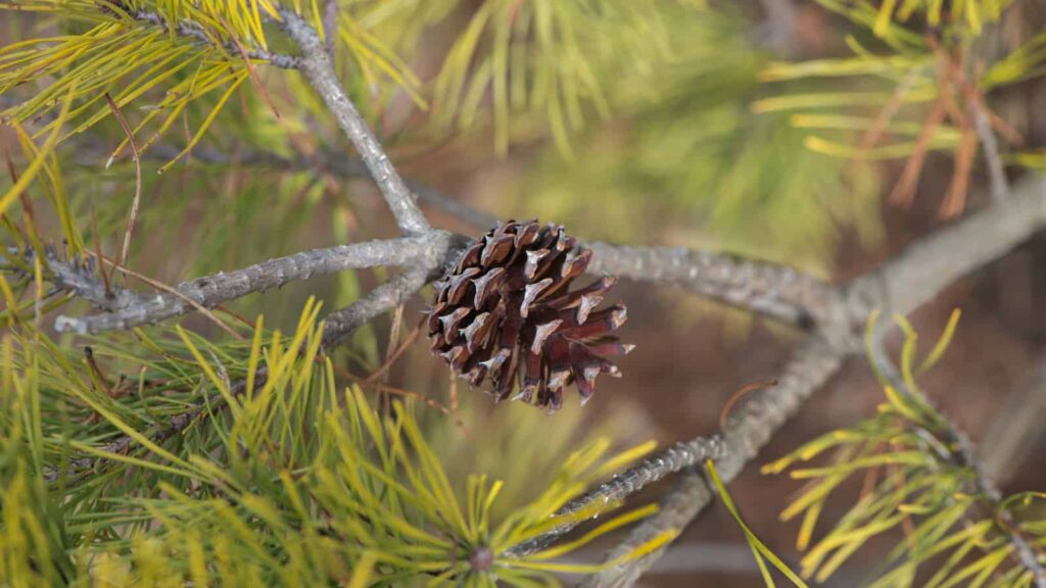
Measured from the camera, the thin dry twig seen at x=259, y=282 is 0.31 m away.
The straight-line distance between the point at x=108, y=64 and the thin dry twig seen at x=259, y=282 is 0.08 m.
In camera coordinates, the point at x=108, y=64 has a depth of 0.33 m.
From where the picture was taken, the point at x=962, y=481 is about 0.41 m away.
Seen from the camera, the point at x=447, y=319 lies at a depth of 0.34 m.
The z-distance from the camera to the point at x=492, y=371 is 0.35 m.
The estimated distance from the point at x=962, y=481 to the point at x=492, y=371 is 0.17 m.
